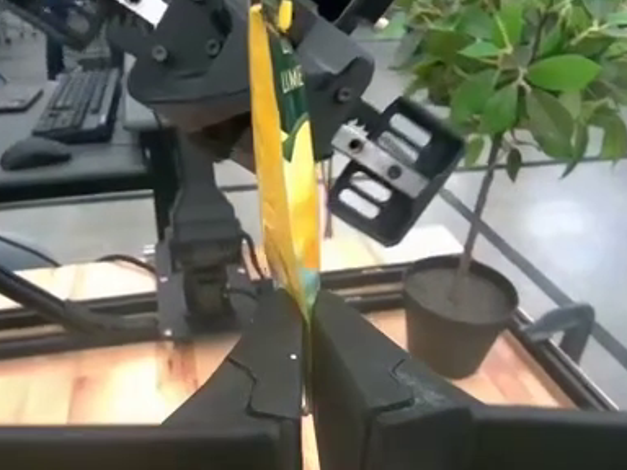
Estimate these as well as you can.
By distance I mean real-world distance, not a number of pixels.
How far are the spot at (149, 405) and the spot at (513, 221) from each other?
About 2507 mm
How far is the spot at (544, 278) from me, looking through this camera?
About 2332 mm
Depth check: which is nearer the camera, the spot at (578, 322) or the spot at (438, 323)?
The spot at (438, 323)
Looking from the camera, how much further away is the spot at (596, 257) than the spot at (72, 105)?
About 1432 mm
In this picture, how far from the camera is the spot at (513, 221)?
About 2758 mm
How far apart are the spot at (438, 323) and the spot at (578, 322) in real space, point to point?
About 214 mm
